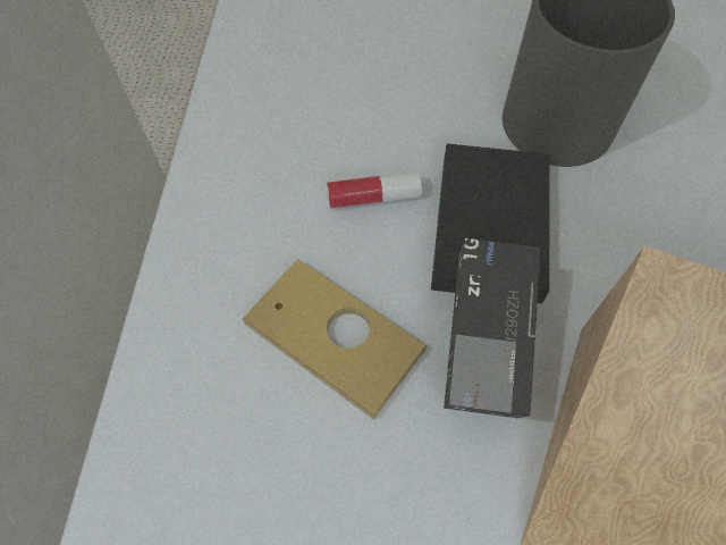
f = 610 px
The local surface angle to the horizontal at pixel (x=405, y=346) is 0°.
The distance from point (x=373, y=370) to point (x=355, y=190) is 13 cm.
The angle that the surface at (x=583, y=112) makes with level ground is 90°.
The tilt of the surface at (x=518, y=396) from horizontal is 13°.
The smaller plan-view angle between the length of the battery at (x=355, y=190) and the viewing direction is 83°.
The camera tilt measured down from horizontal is 61°.
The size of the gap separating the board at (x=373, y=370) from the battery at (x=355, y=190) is 5 cm.
